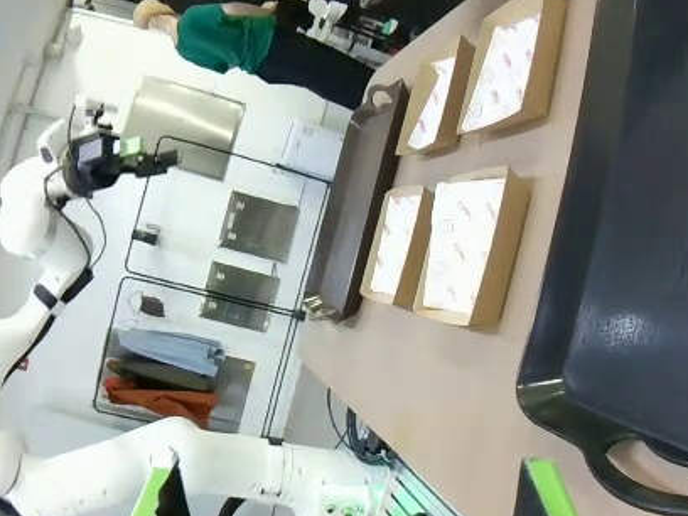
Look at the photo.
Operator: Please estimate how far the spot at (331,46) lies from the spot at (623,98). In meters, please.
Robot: 2.61 m
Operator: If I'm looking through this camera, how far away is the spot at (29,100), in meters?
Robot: 3.66 m
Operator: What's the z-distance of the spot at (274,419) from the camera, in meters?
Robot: 4.24 m
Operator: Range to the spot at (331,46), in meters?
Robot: 2.84 m
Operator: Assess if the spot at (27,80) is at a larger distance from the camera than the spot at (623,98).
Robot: Yes
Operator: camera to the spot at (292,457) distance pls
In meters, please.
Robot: 1.00 m
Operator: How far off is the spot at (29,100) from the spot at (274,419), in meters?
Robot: 2.81 m
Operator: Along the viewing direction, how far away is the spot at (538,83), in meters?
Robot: 0.52 m
